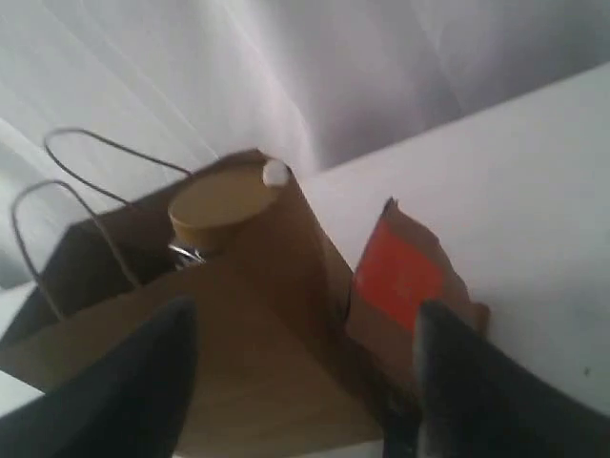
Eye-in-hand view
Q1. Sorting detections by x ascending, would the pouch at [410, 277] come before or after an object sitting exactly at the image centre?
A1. After.

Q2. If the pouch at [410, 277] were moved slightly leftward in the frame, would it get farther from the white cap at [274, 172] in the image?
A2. No.

